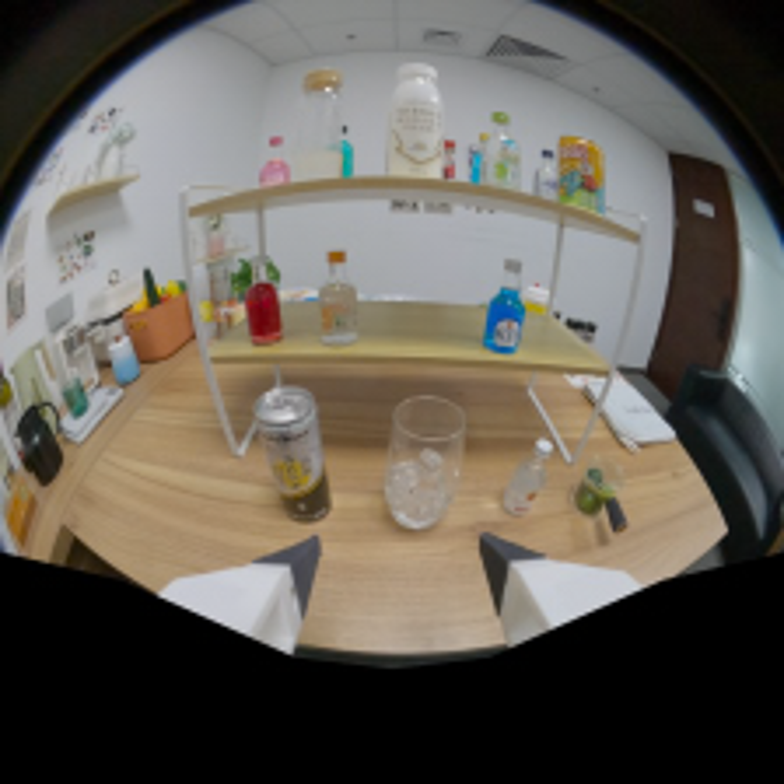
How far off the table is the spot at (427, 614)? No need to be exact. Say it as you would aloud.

zero millimetres

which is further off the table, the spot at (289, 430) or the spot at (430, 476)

the spot at (289, 430)

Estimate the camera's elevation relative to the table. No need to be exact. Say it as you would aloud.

two hundred ninety-one millimetres

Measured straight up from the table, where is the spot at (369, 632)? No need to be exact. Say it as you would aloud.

zero millimetres

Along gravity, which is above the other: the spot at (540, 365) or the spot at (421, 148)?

the spot at (421, 148)

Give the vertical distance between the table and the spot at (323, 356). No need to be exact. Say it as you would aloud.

one hundred fifty-seven millimetres

